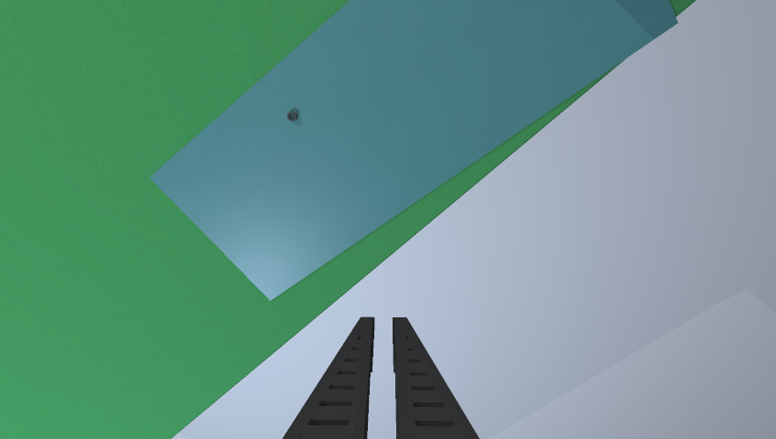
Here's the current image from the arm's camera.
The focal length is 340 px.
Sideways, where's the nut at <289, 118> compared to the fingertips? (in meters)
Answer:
left by 0.107 m
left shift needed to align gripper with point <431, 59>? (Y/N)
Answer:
N
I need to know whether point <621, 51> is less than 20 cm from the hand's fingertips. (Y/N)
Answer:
N
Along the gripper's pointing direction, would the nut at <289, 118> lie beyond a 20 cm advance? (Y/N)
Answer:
Y
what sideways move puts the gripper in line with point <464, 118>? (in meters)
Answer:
right by 0.087 m
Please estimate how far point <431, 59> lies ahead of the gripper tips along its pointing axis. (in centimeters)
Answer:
29.4 cm
